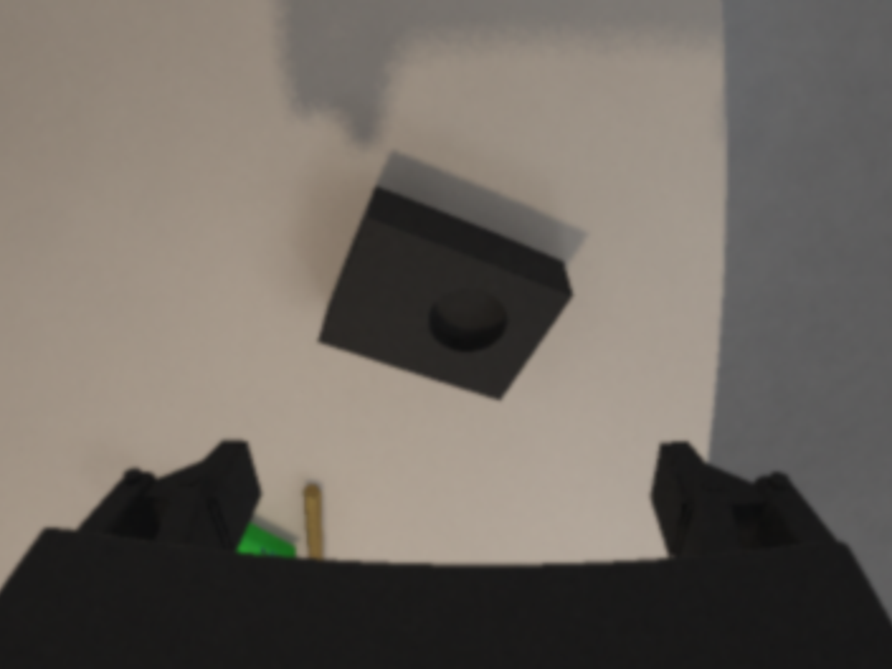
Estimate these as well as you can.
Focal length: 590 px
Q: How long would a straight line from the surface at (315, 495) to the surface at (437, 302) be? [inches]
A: 5
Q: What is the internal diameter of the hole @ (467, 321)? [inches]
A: 1
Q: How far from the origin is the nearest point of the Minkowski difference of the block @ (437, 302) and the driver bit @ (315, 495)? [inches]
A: 4
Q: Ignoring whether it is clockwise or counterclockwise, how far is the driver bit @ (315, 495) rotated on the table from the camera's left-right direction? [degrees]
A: 81
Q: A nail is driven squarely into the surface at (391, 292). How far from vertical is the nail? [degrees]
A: 0
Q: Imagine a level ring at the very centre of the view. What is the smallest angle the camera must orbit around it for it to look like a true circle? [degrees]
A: 39
